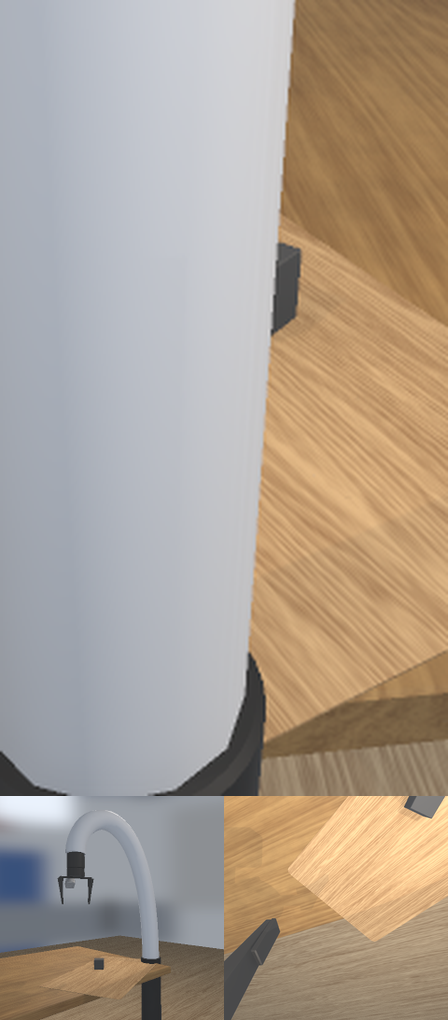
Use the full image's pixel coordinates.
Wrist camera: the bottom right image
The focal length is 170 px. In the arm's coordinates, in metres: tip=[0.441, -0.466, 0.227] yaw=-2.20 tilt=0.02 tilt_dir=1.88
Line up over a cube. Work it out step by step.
Cube: at (424, 805)
Spot straight below the gripper: (356, 832)
Gap right in the picture ≈ 0.100 m
Gap up in the picture ≈ 0.042 m
Picture right, in the arm's axes = (cos(yaw), sin(yaw)) = (cos(-2.20), sin(-2.20)) = (-0.589, -0.808)
Picture up, in the arm's axes = (-sin(yaw), cos(yaw)) = (0.808, -0.589)
Move = gap right × picture right + gap up × picture up = 0.100 × (-0.589, -0.808) + 0.042 × (0.808, -0.589) = (-0.025, -0.106) m
New position = tip + move = (0.441, -0.466) + (-0.025, -0.106) = (0.416, -0.572) m
Length of the move = √((-0.025)² + (-0.106)²) = 0.109 m
Lined up already (within 0.02 m)? 0.109 ≥ 0.02, so no
